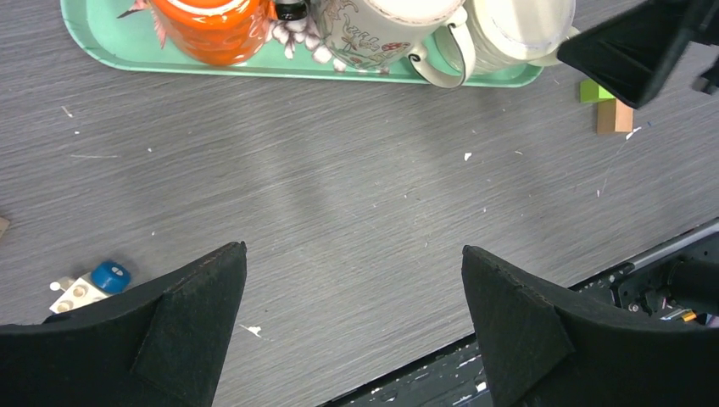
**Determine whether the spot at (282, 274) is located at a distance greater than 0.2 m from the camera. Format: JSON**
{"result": true}

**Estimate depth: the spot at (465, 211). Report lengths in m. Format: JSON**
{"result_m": 0.398}

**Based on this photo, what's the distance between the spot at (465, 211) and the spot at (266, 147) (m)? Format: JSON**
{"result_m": 0.218}

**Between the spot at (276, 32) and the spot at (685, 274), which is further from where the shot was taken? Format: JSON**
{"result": "spot at (685, 274)"}

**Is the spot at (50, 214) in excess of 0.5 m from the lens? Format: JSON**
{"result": false}

